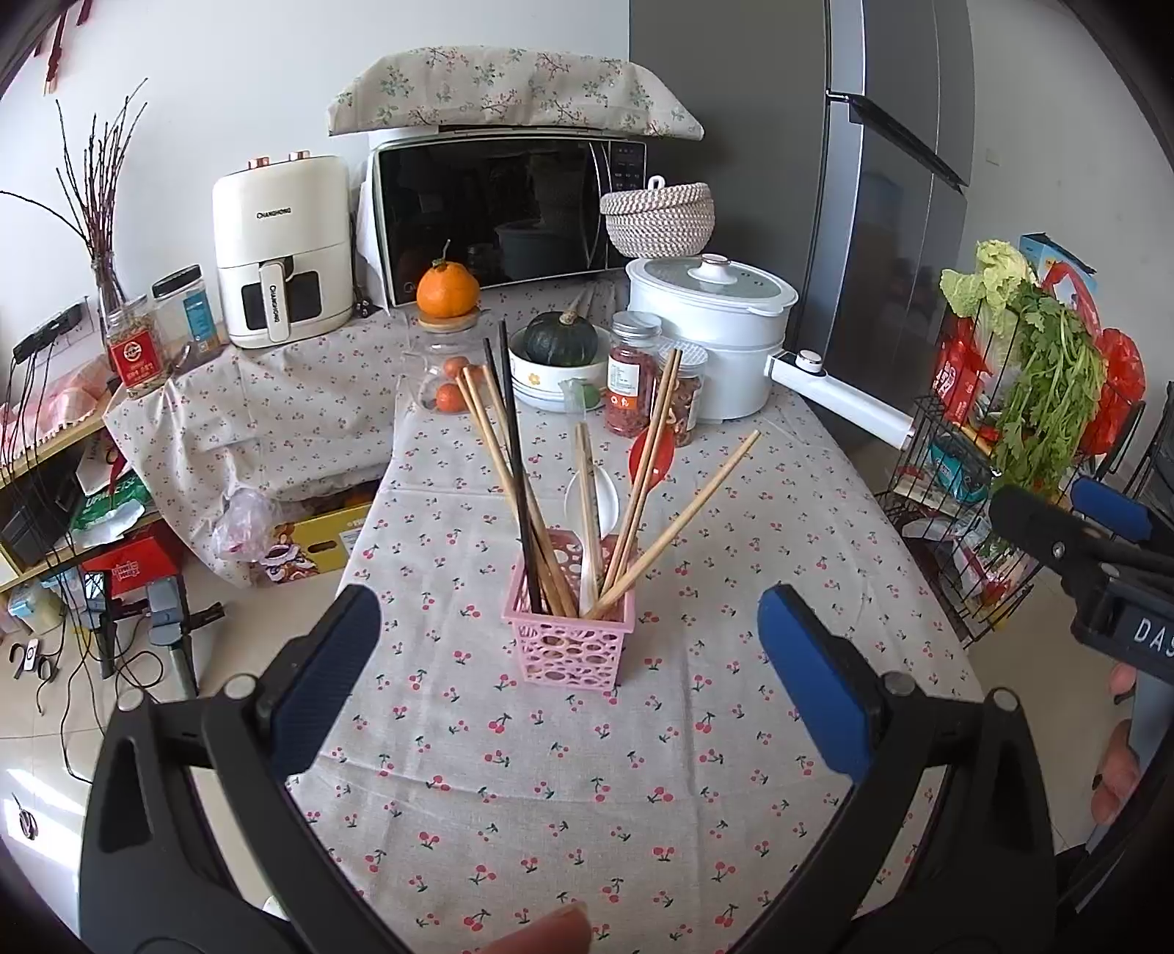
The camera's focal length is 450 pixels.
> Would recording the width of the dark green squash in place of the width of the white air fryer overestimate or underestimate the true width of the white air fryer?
underestimate
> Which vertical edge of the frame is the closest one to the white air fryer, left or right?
left
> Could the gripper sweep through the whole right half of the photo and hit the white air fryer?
no
